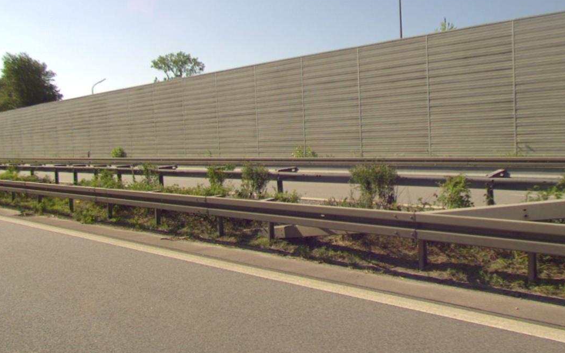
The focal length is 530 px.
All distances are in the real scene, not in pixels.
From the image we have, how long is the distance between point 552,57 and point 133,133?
108 ft

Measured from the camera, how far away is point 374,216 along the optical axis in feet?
21.1

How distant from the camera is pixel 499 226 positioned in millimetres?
5342

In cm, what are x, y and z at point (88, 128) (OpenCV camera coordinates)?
(-1788, -435, 5030)

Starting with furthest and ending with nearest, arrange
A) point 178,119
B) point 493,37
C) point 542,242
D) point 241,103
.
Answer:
point 178,119, point 241,103, point 493,37, point 542,242

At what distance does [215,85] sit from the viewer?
35.5 metres

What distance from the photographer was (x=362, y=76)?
2659 cm

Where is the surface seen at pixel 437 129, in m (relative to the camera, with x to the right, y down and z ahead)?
(7.09, -2.09, 23.90)

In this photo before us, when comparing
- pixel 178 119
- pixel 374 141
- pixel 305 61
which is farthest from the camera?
pixel 178 119

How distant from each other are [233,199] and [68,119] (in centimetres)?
4993

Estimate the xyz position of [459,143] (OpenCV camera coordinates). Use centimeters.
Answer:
(784, -141, 2309)

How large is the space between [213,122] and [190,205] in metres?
27.2

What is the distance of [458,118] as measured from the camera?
23.1 meters

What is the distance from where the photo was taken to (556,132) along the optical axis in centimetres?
2021

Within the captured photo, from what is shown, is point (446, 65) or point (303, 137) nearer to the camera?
point (446, 65)

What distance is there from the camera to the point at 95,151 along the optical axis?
49.5m

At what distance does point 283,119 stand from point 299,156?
2.58 m

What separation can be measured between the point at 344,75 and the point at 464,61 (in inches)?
266

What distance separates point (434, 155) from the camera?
24.1 meters

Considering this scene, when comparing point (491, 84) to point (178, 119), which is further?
point (178, 119)

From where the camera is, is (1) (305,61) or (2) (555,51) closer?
(2) (555,51)

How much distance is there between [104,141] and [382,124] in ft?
98.9

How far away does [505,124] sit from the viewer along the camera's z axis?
70.9ft
